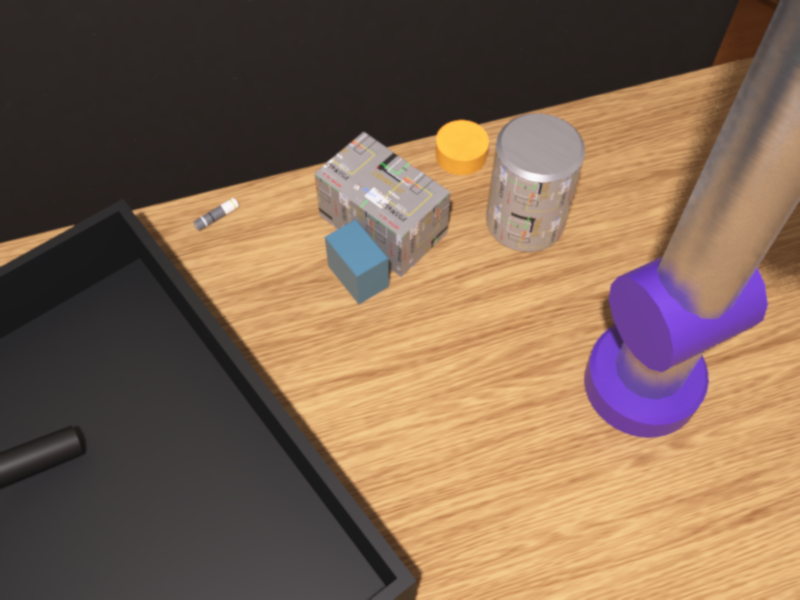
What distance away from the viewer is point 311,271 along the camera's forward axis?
810 millimetres

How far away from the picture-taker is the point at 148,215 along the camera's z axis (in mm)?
842

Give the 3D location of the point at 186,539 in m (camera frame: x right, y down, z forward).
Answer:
(-0.162, 0.182, 0.683)

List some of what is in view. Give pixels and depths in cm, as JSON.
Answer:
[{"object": "can", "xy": [533, 181], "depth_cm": 73.0}, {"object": "cylinder", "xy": [461, 147], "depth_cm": 85.7}]

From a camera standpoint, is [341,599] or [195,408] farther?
[195,408]

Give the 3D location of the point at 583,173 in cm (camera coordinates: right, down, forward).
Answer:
(17.7, -12.2, 86.8)

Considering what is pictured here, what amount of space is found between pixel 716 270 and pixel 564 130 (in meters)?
0.244

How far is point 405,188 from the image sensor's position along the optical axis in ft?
2.551

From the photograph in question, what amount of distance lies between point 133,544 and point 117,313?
0.678 feet

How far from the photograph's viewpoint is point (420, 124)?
1.354m

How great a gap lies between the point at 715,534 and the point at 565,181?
0.301 meters

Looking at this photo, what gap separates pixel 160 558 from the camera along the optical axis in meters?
0.676

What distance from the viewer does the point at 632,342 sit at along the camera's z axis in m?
0.646

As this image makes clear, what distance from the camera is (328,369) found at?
2.494ft

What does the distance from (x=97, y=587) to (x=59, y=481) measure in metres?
0.093

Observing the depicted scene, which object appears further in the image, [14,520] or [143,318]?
[143,318]

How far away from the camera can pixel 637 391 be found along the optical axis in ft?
2.319

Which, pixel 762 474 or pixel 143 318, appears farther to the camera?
pixel 143 318
